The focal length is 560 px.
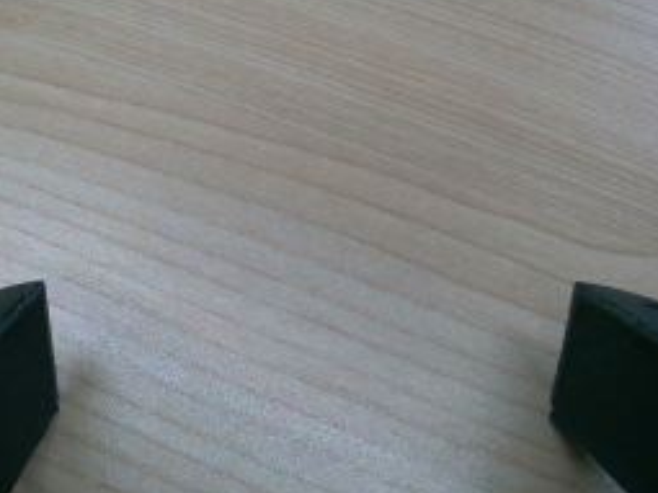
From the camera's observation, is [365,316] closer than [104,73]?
Yes

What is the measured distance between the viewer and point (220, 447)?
0.09 metres

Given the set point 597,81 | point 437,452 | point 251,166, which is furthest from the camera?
point 597,81

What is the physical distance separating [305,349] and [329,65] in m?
0.07

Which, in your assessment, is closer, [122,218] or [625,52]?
[122,218]

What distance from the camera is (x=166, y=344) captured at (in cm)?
10.1

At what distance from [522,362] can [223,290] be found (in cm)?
5.7

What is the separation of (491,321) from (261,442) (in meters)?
0.05

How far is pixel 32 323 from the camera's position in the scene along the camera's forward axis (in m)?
0.07

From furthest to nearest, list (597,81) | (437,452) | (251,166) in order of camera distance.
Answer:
1. (597,81)
2. (251,166)
3. (437,452)

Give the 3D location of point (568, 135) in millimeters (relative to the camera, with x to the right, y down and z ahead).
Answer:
(54, -25, 137)

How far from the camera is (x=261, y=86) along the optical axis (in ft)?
0.44

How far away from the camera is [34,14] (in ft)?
0.46

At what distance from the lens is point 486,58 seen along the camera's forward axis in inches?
5.78

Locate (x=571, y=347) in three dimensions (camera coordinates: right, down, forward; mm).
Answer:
(35, 15, 86)

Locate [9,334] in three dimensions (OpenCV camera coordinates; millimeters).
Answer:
(-41, 11, 67)

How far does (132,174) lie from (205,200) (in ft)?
0.06

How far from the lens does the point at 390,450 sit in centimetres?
9.7

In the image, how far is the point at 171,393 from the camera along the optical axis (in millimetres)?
96

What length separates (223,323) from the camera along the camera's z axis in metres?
0.10

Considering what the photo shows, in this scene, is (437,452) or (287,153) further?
(287,153)

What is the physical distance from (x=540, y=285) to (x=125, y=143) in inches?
3.63

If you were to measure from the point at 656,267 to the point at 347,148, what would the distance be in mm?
67
